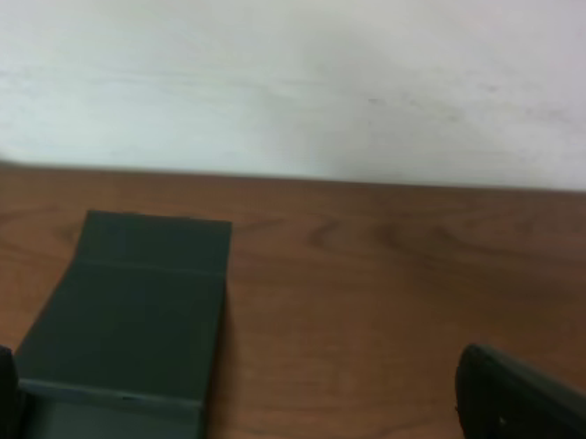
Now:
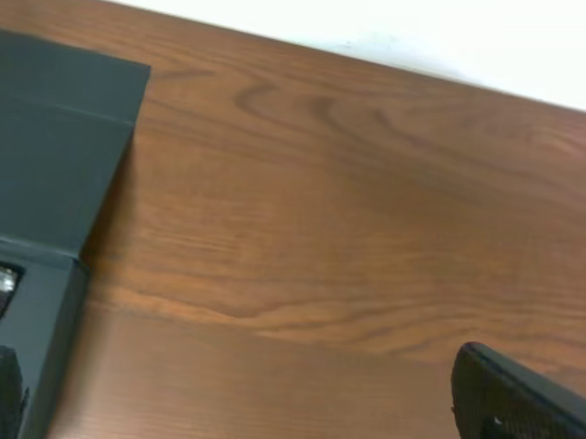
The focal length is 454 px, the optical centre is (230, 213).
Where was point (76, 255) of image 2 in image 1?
[200, 404]
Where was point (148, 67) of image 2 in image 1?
[229, 223]
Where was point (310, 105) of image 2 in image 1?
[376, 233]
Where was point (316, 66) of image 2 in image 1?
[373, 198]
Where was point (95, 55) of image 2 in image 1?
[184, 220]
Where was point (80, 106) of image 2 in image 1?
[178, 266]
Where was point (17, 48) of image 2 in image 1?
[121, 225]
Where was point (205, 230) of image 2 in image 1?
[305, 364]
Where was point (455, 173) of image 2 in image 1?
[529, 274]
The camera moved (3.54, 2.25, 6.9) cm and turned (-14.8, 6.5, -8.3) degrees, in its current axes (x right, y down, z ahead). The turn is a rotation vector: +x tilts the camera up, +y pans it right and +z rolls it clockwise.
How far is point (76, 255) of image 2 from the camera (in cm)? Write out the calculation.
Match in image 1: (200, 404)
Lens distortion: small
Without the rotation = (200, 404) rotated by (14.8, -6.5, 8.3) degrees = (134, 270)
Disparity in x = 134 − 76 = 58 px
Pixels from centre = 134 − 230 = -96 px
Depth = (focal length × move right − pixels from centre × move ahead) / disparity = (454 × 3.54 − (-96) × 6.9) / 58 = (1607.16 − (-662.4)) / 58 = 2269.56 / 58 = 39.1 cm
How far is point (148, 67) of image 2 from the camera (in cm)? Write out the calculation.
Match in image 1: (229, 223)
Lens distortion: small
Without the rotation = (229, 223) rotated by (14.8, -6.5, 8.3) degrees = (184, 100)
Disparity in x = 184 − 148 = 36 px
Pixels from centre = 184 − 230 = -46 px
Depth = (focal length × move right − pixels from centre × move ahead) / disparity = (454 × 3.54 − (-46) × 6.9) / 36 = (1607.16 − (-317.4)) / 36 = 1924.56 / 36 = 53.5 cm
